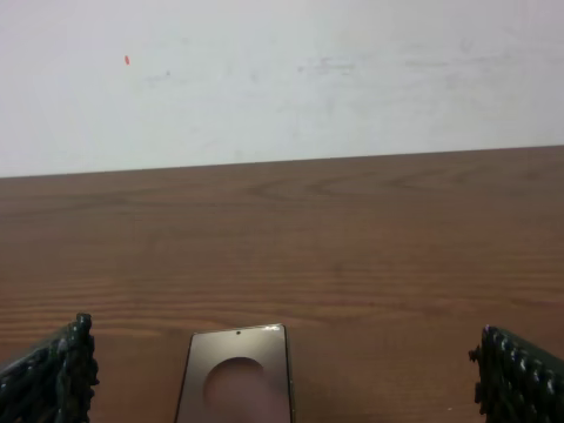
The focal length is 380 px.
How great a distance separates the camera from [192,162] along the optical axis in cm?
61.1

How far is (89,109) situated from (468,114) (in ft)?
1.891

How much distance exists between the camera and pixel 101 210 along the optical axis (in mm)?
509

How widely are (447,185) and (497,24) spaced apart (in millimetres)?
243

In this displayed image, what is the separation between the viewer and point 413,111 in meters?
0.581

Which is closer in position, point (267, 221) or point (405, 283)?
point (405, 283)

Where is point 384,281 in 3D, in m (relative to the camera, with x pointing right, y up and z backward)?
(0.098, -0.066, -0.359)

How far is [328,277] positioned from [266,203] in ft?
0.538

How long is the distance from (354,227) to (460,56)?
319mm

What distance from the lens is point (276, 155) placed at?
0.609 m

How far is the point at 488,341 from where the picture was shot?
0.091 metres

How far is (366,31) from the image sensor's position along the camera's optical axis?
52.6 cm

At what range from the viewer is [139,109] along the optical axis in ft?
1.872

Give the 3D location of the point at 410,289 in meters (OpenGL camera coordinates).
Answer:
(0.119, -0.072, -0.347)

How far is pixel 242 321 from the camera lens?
328 millimetres

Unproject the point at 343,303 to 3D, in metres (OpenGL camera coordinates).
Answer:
(0.055, -0.082, -0.339)

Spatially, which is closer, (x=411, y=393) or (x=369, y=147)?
(x=411, y=393)

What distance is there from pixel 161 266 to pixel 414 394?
0.881 feet

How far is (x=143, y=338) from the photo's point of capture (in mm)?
319

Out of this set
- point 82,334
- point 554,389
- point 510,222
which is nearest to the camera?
point 554,389

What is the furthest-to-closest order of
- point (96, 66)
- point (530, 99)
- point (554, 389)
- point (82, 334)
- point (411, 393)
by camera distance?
point (530, 99) > point (96, 66) > point (411, 393) > point (82, 334) > point (554, 389)

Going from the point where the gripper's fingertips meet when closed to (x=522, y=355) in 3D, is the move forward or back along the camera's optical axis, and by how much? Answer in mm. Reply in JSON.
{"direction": "back", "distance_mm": 17}

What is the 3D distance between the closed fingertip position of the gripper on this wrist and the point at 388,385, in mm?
208

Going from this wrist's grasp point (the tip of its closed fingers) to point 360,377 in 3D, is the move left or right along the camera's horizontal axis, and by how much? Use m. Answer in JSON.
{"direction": "right", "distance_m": 0.054}

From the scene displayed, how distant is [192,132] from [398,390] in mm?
463

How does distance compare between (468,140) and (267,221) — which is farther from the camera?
(468,140)

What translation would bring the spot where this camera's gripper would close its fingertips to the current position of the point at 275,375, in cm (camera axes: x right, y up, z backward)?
(-0.7, -8.7, -18.5)
